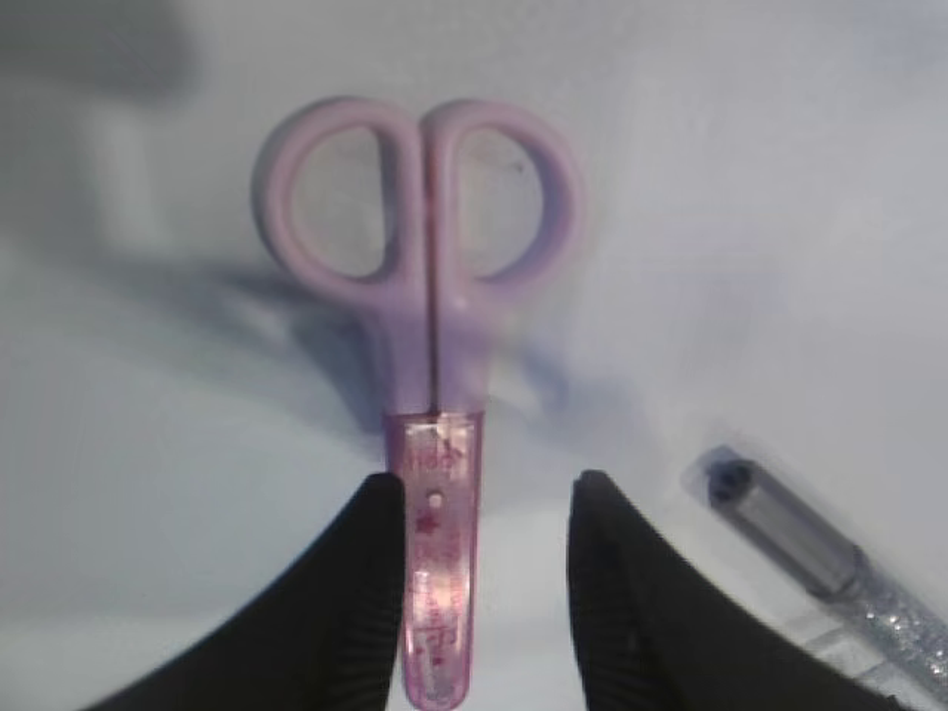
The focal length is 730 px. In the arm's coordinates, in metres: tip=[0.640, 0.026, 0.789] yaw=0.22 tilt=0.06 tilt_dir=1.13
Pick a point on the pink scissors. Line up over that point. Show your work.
Pink scissors: at (430, 371)
Going straight down, the gripper lands at: (484, 469)
Gap right in the picture ≈ -0.010 m
Gap up in the picture ≈ 0.020 m
Picture right, in the arm's axes = (cos(yaw), sin(yaw)) = (cos(0.22), sin(0.22)) = (0.976, 0.218)
Picture up, in the arm's axes = (-sin(yaw), cos(yaw)) = (-0.218, 0.976)
Move = gap right * picture right + gap up * picture up = -0.010 * (0.976, 0.218) + 0.020 * (-0.218, 0.976) = (-0.014, 0.017) m
New position = tip + move = (0.640, 0.026) + (-0.014, 0.017) = (0.626, 0.043) m
Length of the move = sqrt((-0.014)^2 + 0.017^2) = 0.022 m
Lined up already (within 0.02 m)? 0.022 >= 0.02, so no
